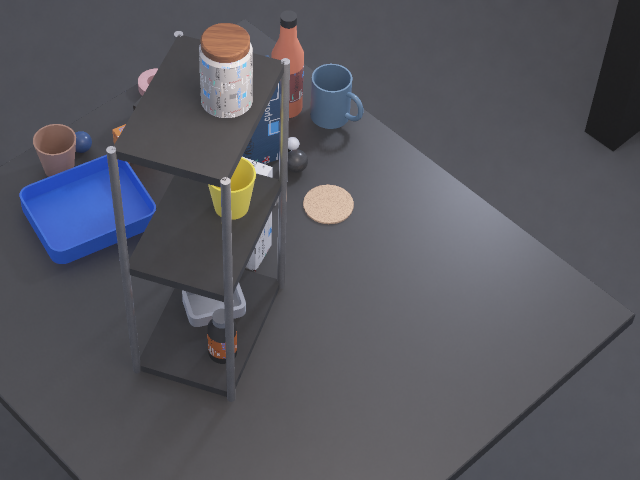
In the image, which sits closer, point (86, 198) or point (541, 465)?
point (86, 198)

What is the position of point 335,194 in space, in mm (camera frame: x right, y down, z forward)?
(28, -83, 2566)

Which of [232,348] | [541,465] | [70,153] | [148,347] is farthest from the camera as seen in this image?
[541,465]

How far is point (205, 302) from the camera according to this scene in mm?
2384

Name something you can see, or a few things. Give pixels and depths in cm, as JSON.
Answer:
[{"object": "coaster", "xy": [328, 204], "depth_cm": 255.0}]

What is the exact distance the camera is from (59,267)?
2.444 m

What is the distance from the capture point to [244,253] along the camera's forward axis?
6.983ft

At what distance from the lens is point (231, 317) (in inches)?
82.91

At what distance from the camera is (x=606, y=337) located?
2390 mm

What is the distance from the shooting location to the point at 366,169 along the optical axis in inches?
102.86

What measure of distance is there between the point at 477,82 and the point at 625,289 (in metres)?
0.769

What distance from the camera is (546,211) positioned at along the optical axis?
3588mm

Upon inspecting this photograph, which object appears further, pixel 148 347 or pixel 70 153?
pixel 70 153

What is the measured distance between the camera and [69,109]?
3.756 m

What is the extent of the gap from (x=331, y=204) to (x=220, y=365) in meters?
0.406

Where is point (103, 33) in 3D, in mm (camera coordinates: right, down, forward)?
(-605, -577, 3946)

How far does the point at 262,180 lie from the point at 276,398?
358 mm

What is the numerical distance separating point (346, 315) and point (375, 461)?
11.25 inches
